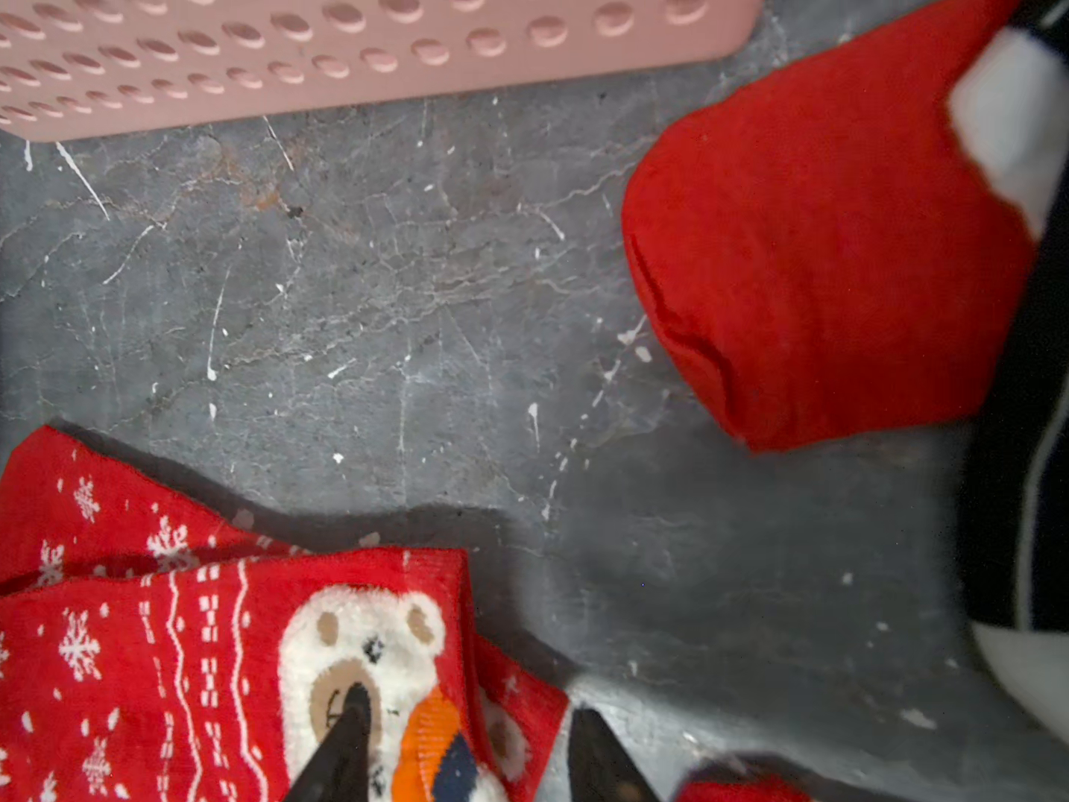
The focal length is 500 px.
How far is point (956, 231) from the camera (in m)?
0.107
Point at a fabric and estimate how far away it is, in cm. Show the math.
Pixel: (833, 255)
Opposite edges: (809, 58), (874, 429)
Size in the image = √((874 − 809)² + (429 − 58)²) = 377 px
Real size ≈ 8.1 cm
Distance from the camera = focal length × real size ÷ size in the image = 500 × 8.1 ÷ 377 = 10.7 cm
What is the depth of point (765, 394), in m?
0.113
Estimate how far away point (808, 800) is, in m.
0.115
